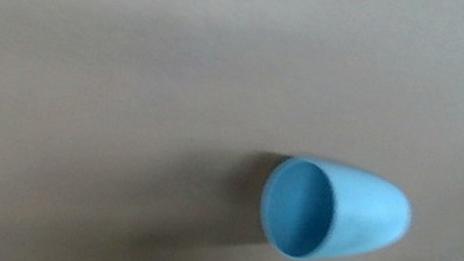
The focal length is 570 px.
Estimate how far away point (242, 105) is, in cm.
42.7
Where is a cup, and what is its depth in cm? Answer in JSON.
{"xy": [318, 221], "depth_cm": 45.9}
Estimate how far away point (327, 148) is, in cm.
47.8
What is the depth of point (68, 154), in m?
0.38
